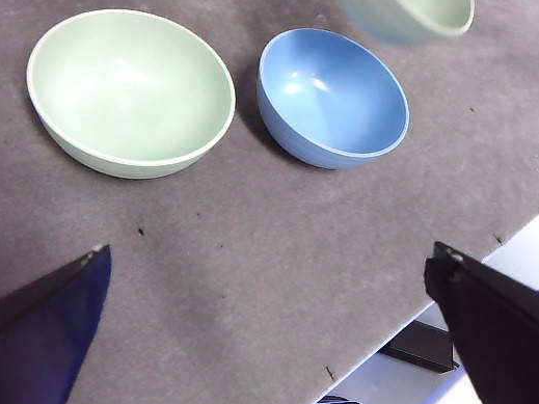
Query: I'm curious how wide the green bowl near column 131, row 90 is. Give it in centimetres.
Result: About 13.8 centimetres
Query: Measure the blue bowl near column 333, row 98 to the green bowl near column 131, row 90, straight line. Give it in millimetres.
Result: About 188 millimetres
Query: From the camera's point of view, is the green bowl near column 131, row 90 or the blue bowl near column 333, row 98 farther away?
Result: The blue bowl
